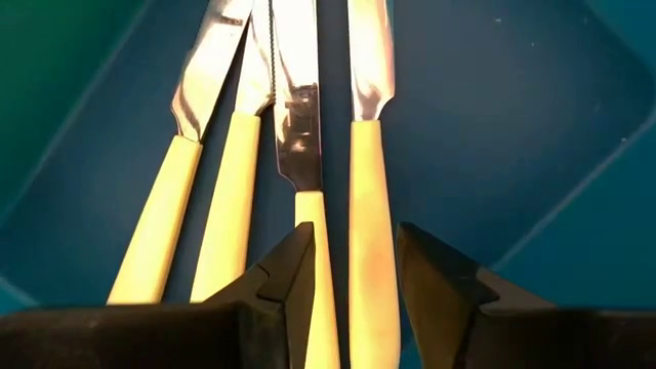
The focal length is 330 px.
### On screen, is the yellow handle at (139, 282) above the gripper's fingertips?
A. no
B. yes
A. no

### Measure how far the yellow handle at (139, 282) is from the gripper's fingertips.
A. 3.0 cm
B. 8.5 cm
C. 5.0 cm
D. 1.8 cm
B. 8.5 cm

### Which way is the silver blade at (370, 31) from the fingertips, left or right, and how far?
0.4 cm to the right

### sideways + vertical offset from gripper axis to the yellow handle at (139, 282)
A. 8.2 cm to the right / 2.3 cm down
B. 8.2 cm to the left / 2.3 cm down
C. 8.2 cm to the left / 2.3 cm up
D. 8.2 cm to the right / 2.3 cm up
B. 8.2 cm to the left / 2.3 cm down

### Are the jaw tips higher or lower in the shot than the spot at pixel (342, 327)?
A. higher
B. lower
A. higher

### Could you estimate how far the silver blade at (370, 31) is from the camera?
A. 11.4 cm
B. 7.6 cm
A. 11.4 cm

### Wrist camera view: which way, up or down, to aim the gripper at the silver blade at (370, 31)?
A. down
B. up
B. up

